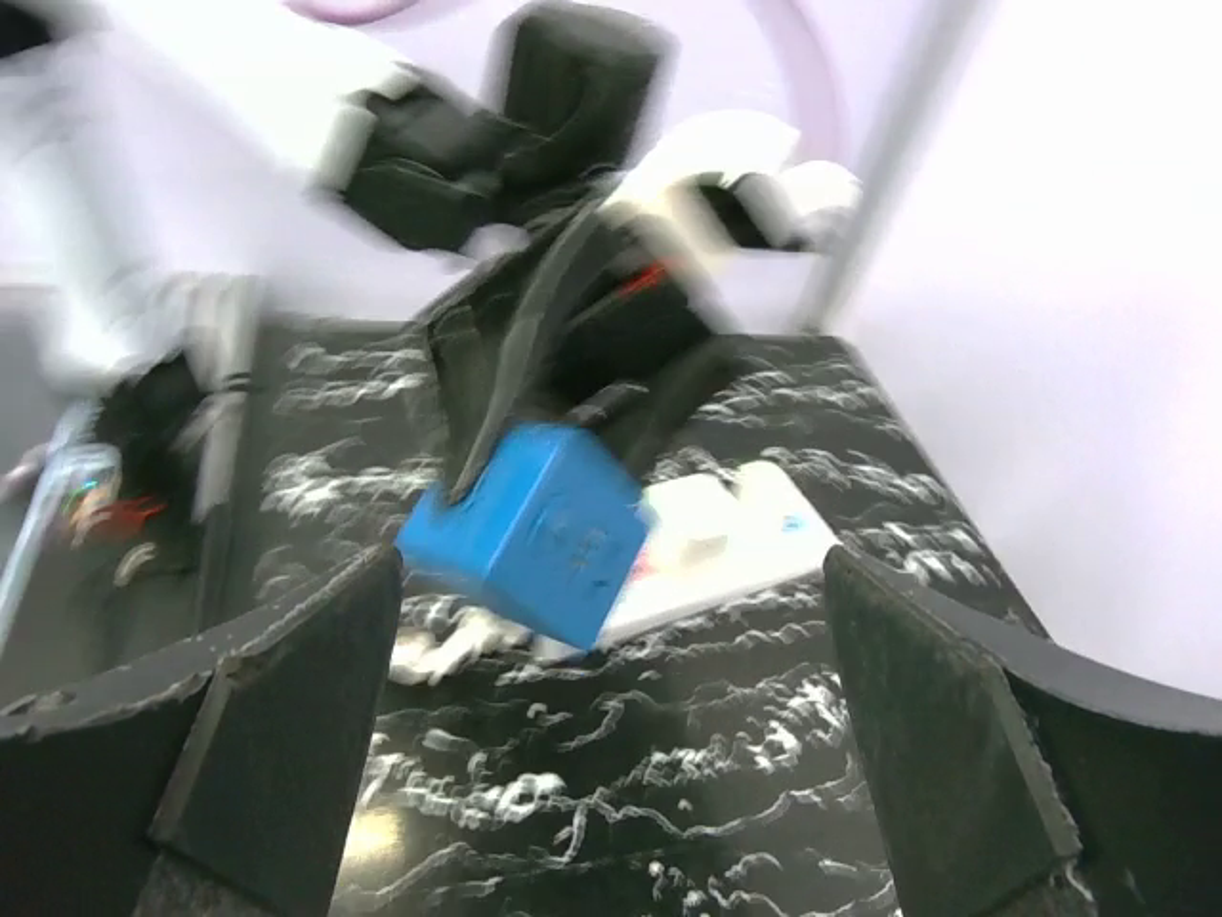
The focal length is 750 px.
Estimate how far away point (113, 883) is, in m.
0.067
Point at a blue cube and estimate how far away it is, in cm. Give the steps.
Pixel: (545, 535)
Edge pixels: (487, 606), (576, 428)
Size in the image = √((576 - 487)² + (606 - 428)²) = 199 px
Physical size ≈ 6.6 cm
Depth = focal length × physical size / size in the image = 750 × 6.6 / 199 = 24.9 cm
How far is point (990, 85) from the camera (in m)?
0.764
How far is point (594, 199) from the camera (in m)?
0.273
